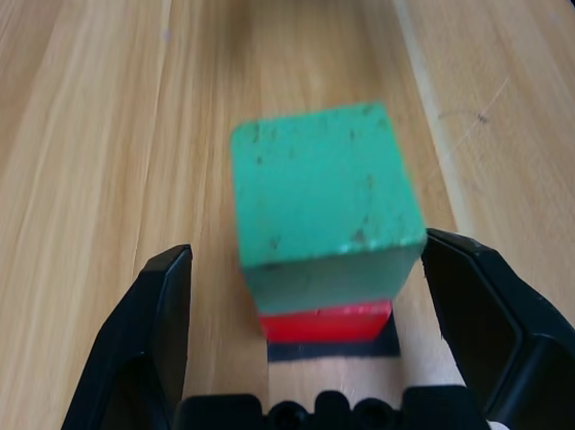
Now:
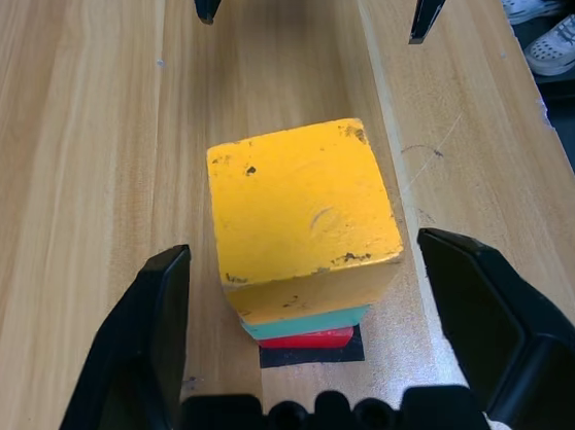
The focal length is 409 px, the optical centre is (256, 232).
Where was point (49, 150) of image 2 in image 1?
[37, 118]
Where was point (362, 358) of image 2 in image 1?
[398, 355]
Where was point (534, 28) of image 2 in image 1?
hidden
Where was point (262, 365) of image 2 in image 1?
[271, 361]
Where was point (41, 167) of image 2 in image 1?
[26, 135]
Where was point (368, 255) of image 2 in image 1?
moved
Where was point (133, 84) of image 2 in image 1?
[134, 52]
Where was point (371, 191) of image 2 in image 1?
moved
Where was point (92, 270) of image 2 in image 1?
[71, 245]
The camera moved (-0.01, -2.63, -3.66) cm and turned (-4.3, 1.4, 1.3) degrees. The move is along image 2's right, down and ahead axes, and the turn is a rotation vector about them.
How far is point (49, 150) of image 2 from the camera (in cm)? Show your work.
Same point in image 1: (37, 118)
Lens distortion: small
With the camera's turn undone = (37, 118) rotated by (4.3, -1.4, -1.3) degrees = (15, 88)
Parallax in y = 88 - 150 = -62 px
Pixels from centre = 88 - 232 = -144 px
Depth = (focal length · move down - pixels from centre · move ahead) / parallax = (409 · (-2.63) - (-144) · (-3.66)) / (-62) = (-1075.67 - 527.04) / (-62) = -1602.71 / (-62) = 25.9 cm
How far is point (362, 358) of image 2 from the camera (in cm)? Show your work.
Same point in image 1: (398, 355)
Lens distortion: small
With the camera's turn undone = (398, 355) rotated by (4.3, -1.4, -1.3) degrees = (387, 318)
Parallax in y = 318 - 358 = -40 px
Pixels from centre = 318 - 232 = 86 px
Depth = (focal length · move down - pixels from centre · move ahead) / parallax = (409 · (-2.63) - 86 · (-3.66)) / (-40) = (-1075.67 - (-314.76)) / (-40) = -760.91 / (-40) = 19.0 cm
